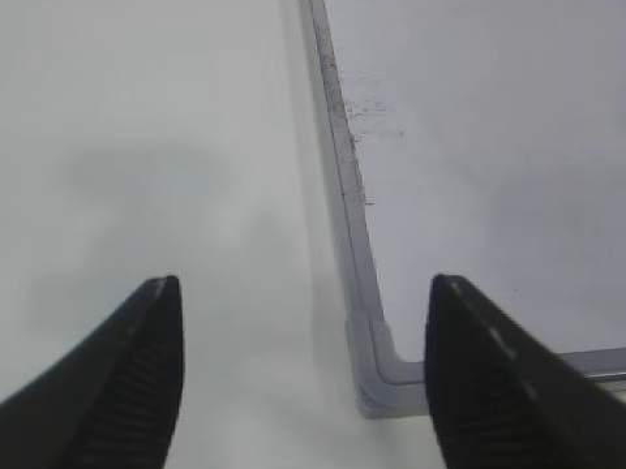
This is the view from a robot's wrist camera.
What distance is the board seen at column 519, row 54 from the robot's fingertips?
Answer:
36.2 cm
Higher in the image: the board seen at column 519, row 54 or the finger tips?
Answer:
the board seen at column 519, row 54
